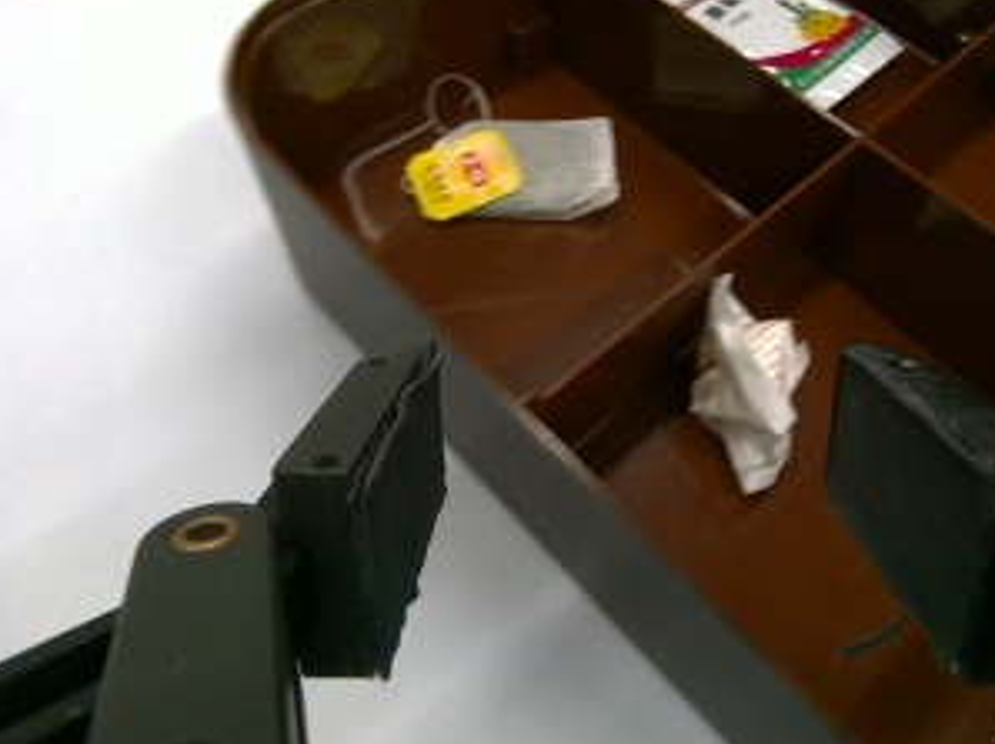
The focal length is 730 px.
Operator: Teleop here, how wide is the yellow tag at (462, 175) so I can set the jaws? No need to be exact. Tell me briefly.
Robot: Just about 0.03 m.
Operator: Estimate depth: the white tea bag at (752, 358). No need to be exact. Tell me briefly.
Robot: Somewhere near 0.17 m.
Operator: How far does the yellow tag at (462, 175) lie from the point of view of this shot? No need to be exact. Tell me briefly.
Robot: Roughly 0.23 m from the viewpoint.
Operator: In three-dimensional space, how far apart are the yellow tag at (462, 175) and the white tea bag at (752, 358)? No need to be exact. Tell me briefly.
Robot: The distance is about 0.11 m.
